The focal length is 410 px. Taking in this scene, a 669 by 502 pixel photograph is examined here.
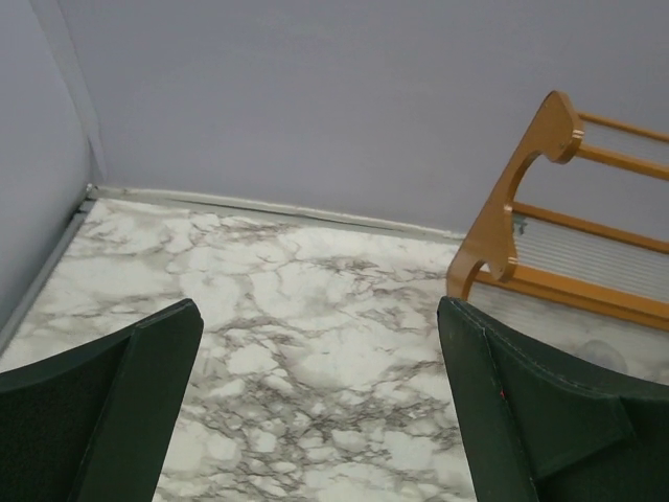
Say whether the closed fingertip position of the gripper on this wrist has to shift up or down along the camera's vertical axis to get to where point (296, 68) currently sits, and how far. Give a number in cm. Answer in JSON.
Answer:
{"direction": "up", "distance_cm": 26.3}

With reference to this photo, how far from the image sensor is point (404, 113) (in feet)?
1.89

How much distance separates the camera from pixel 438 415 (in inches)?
19.15

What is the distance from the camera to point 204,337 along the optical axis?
19.58 inches

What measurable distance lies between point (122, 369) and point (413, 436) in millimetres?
431

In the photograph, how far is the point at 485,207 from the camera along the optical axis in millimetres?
539

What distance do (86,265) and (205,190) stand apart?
8.42 inches

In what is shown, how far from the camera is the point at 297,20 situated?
19.30 inches

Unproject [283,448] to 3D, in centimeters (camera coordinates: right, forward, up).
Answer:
(-5.7, 42.9, -20.1)

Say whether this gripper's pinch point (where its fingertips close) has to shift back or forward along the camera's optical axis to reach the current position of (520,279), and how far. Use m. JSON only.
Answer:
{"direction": "forward", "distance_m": 0.300}

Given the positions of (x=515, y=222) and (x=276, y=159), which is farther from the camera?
(x=276, y=159)

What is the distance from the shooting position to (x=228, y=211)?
2.148 ft

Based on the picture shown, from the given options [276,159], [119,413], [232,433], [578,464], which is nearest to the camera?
[578,464]

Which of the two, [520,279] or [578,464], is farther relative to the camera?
[520,279]

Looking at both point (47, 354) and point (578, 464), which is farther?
point (47, 354)

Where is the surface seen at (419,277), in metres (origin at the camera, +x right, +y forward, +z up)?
(0.126, 0.634, -0.033)

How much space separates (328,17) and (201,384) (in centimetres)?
45.4

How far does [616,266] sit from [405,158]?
31.9cm

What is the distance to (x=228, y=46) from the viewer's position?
1.676ft

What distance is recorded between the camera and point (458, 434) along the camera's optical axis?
0.47 metres

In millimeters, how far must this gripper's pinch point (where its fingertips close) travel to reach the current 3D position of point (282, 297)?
418

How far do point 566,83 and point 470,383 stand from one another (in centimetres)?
57.1

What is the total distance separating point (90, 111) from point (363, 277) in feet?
1.49

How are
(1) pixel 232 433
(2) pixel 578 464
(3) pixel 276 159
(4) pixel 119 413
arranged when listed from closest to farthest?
(2) pixel 578 464 < (4) pixel 119 413 < (1) pixel 232 433 < (3) pixel 276 159

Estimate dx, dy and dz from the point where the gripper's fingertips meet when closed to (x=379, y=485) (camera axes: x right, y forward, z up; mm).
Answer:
(50, 273, -219)

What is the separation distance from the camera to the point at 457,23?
49.2 cm

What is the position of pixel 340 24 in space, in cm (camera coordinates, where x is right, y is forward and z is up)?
(0.2, 49.3, 28.1)
